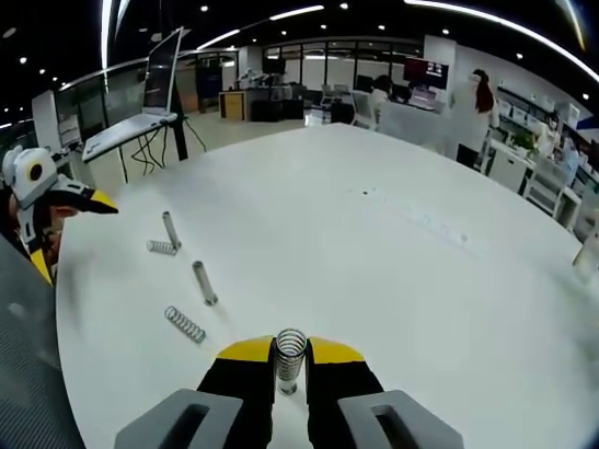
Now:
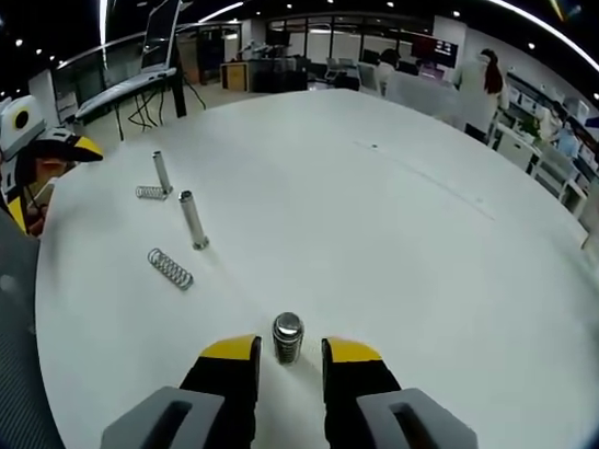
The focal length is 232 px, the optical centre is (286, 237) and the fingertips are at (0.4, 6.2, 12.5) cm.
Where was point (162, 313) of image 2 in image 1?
[181, 362]
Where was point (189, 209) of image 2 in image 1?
[201, 273]
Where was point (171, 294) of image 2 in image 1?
[186, 346]
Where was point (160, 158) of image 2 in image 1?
[169, 218]
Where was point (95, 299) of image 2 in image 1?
[118, 346]
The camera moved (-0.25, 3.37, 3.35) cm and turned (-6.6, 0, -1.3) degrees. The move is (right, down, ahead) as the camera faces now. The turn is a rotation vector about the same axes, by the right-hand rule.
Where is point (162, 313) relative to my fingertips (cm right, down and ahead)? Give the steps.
Same point in image 1: (181, 362)
Lens distortion: too large to triangulate
Estimated depth ≈ 16.1 cm
Right of the camera ≈ -10.0 cm
Down from the camera ≈ 6.2 cm
Offset = (right, down, depth) − fingertips = (-10.0, 6.2, 16.1) − (0.4, 6.2, 12.5) = (-10.4, 0.0, 3.6) cm
If I closed now, would that point be between the fingertips? no
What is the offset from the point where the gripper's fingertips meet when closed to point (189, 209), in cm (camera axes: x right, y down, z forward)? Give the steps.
Same point in image 1: (201, 273)
Lens distortion: too large to triangulate
Estimated depth ≈ 17.9 cm
Right of the camera ≈ -8.0 cm
Down from the camera ≈ -2.3 cm
Offset = (right, down, depth) − fingertips = (-8.0, -2.3, 17.9) − (0.4, 6.2, 12.5) = (-8.4, -8.5, 5.4) cm
If I closed now, would that point be between the fingertips? no
